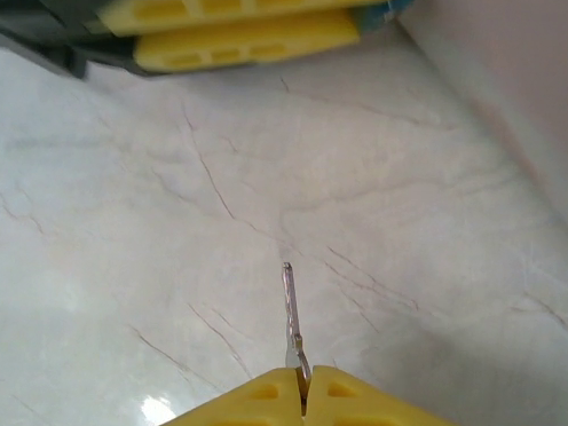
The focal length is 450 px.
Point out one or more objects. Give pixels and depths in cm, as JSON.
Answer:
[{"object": "cream marbled tabletop", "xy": [107, 292], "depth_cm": 16.0}, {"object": "thin silvery metal key", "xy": [291, 313], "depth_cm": 12.9}]

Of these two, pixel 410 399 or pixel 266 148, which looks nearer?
pixel 410 399

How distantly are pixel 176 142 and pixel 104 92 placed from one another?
0.056 metres

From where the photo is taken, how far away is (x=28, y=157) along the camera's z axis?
207mm

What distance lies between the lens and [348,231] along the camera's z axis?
13.4 centimetres

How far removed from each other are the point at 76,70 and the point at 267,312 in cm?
8.9

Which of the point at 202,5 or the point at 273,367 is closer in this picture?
the point at 202,5

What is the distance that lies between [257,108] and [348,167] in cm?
4.5

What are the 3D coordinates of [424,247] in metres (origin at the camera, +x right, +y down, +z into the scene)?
(0.039, 0.010, 0.124)

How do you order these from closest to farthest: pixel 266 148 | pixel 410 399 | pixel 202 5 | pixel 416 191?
pixel 202 5
pixel 410 399
pixel 416 191
pixel 266 148

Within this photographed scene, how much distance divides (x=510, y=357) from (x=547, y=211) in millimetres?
39

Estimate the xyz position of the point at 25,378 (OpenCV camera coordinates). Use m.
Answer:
(-0.092, 0.059, 0.160)

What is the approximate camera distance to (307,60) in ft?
0.545

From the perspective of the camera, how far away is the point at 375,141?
14.2 cm

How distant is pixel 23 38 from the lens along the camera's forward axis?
0.310ft

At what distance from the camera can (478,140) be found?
0.130m

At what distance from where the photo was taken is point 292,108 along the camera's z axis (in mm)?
160

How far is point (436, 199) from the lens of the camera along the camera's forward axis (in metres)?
0.128
